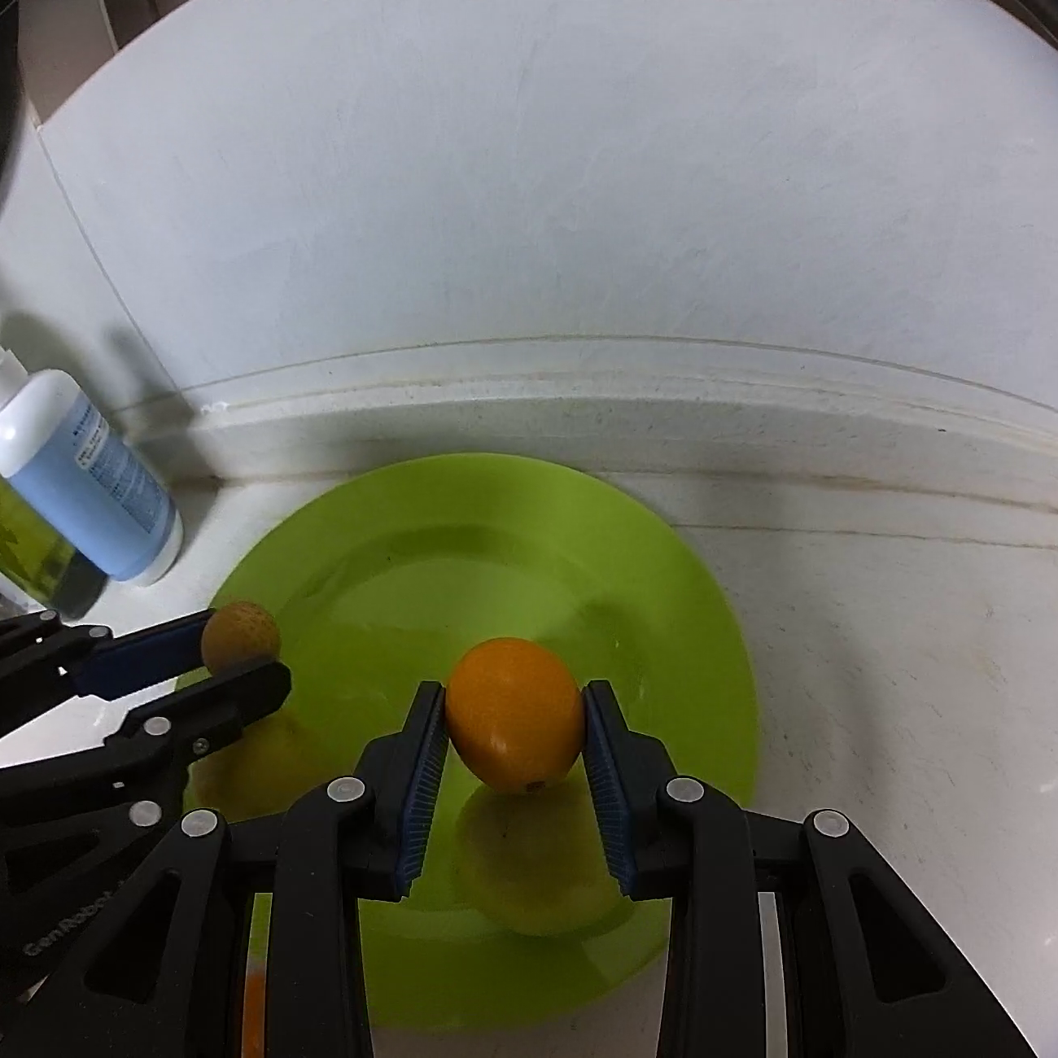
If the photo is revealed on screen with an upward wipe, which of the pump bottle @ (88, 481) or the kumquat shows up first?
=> the kumquat
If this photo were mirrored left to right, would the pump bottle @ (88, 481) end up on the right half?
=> yes
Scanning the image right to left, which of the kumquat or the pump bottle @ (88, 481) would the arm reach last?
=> the pump bottle
